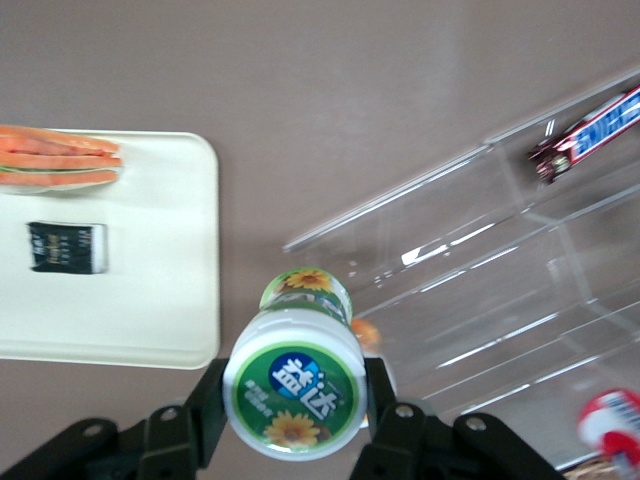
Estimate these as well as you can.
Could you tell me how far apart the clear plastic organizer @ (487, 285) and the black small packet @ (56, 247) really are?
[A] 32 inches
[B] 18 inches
B
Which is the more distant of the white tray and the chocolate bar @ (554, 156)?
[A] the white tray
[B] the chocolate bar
A
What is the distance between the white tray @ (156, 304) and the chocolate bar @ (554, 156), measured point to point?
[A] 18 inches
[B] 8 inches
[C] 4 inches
A
